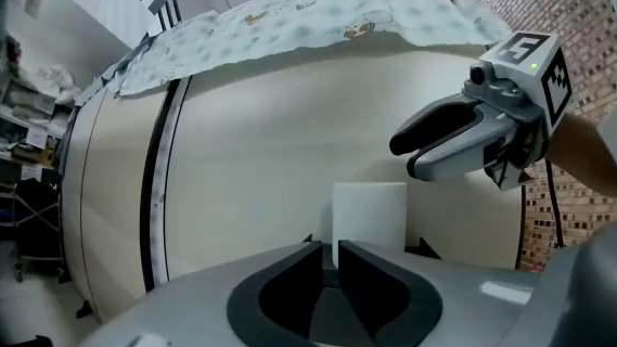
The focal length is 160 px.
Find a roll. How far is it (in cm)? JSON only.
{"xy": [369, 213], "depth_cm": 17.8}
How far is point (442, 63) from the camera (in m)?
0.258
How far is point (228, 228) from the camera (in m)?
0.300
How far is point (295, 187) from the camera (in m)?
0.281
